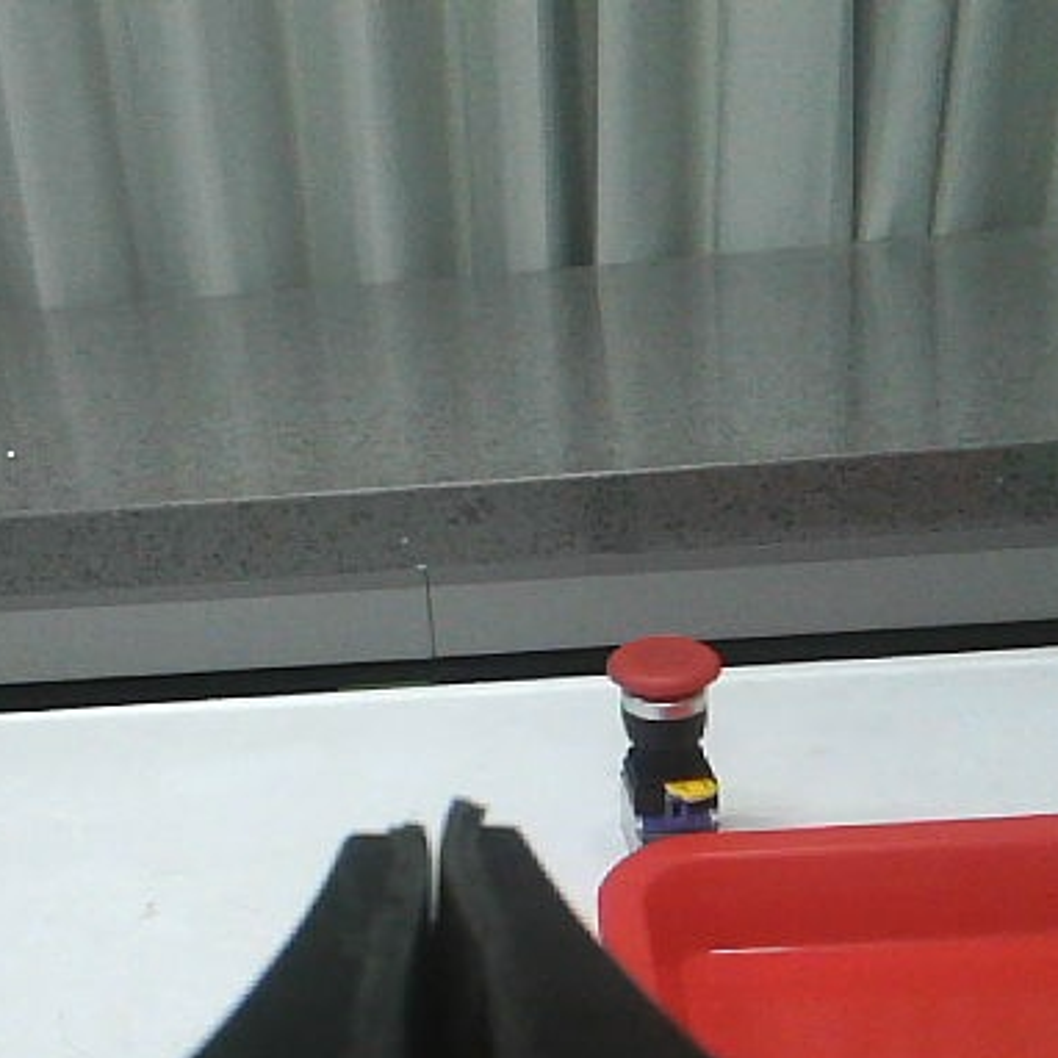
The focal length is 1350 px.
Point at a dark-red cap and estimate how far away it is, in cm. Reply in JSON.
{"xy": [652, 666], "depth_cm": 45.8}
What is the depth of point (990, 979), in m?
0.403
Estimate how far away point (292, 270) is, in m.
1.226
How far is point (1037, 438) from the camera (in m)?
0.582
